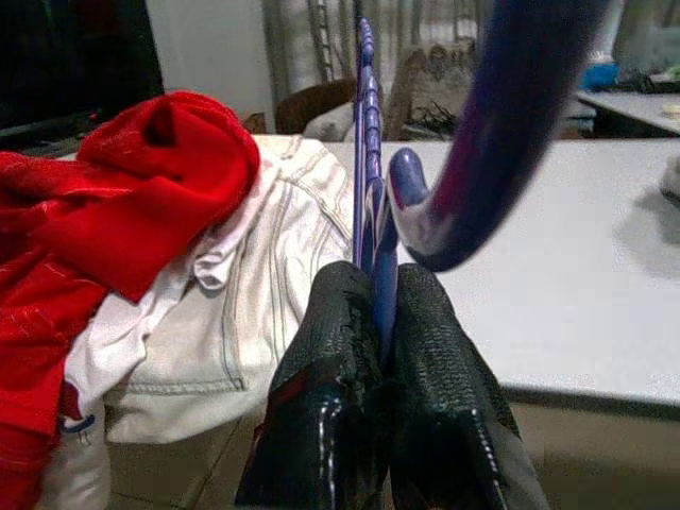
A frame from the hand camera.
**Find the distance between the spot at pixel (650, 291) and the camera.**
36.6 centimeters, roughly.

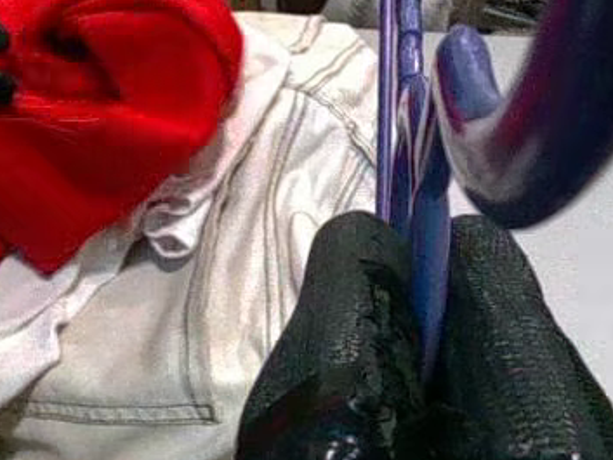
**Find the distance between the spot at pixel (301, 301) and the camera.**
7.4 centimeters, roughly.

